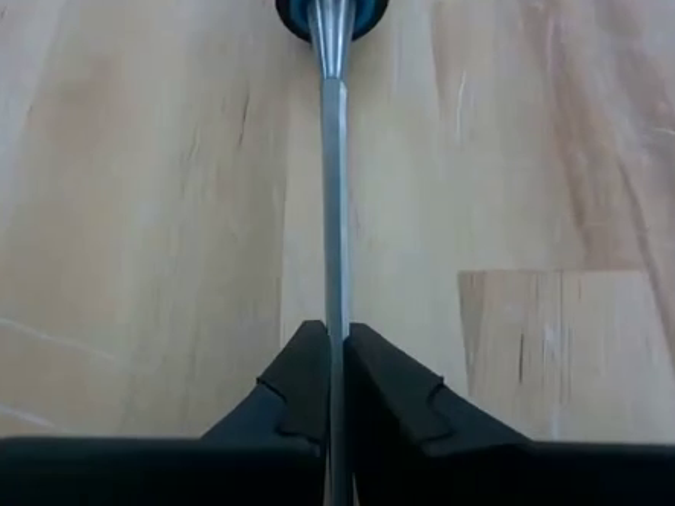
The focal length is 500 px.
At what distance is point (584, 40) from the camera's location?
0.507 feet

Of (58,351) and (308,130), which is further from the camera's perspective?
(308,130)

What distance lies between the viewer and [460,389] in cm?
11.4

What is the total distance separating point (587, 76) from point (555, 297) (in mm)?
70

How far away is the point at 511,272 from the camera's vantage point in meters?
0.12

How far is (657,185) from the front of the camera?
0.13 m

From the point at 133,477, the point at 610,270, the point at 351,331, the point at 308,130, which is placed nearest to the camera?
the point at 133,477

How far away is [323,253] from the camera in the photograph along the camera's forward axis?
0.422 ft

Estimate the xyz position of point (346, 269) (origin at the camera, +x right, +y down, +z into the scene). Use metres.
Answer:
(0.002, 0.004, 0.124)

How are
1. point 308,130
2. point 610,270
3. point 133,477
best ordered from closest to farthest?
point 133,477 < point 610,270 < point 308,130

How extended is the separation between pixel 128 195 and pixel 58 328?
4.2cm

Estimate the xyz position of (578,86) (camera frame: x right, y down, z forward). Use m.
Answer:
(0.068, -0.047, 0.148)

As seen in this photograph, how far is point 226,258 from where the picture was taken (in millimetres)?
129

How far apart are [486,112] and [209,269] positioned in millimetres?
90

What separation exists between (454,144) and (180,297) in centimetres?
8.6

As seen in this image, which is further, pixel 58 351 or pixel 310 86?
pixel 310 86

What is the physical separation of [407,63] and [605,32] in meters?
0.06

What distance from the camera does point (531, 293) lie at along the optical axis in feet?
0.40

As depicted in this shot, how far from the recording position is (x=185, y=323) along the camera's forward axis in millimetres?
122

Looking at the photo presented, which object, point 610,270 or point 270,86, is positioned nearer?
point 610,270

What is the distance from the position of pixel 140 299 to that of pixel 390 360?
0.07 meters

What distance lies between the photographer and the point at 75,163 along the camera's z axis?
0.14 m

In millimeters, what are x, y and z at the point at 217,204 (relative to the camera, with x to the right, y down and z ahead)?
(-34, -13, 136)
